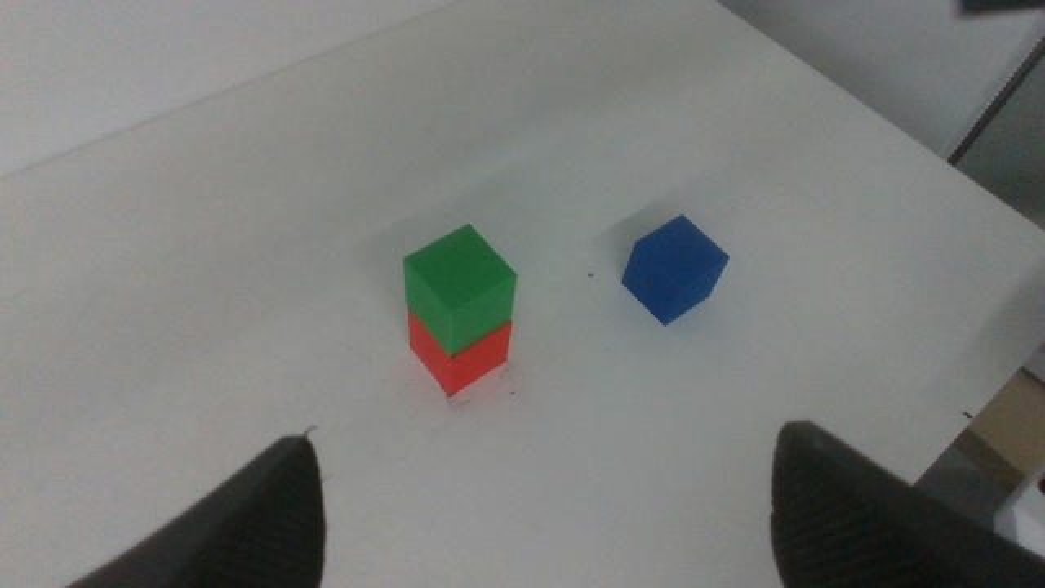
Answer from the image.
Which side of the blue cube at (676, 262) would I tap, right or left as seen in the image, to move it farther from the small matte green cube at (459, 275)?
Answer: left
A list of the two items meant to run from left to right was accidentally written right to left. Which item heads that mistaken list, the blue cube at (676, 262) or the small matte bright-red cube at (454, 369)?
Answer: the blue cube
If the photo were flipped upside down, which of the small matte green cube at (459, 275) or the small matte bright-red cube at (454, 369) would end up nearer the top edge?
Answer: the small matte bright-red cube
